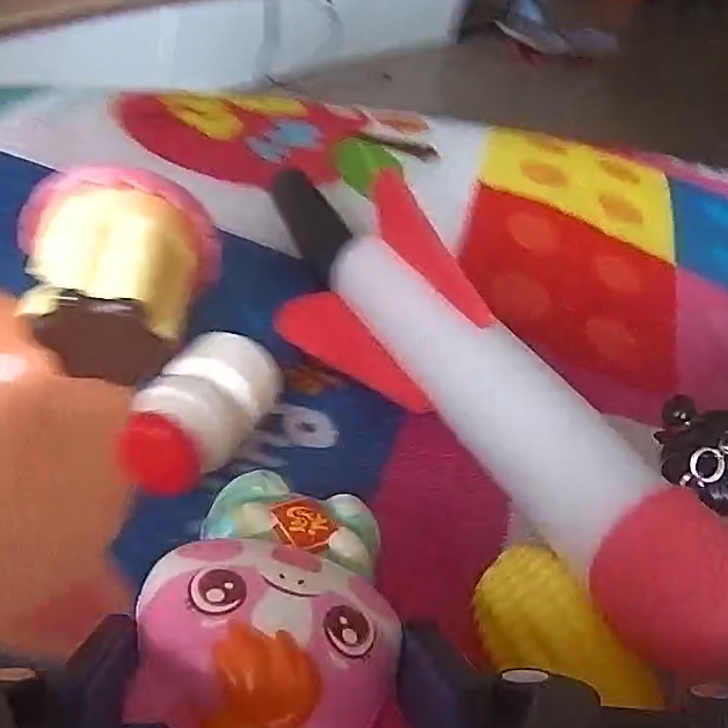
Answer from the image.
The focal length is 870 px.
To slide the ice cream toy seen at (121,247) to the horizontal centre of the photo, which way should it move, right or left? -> right
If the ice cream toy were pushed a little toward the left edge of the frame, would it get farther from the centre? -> yes
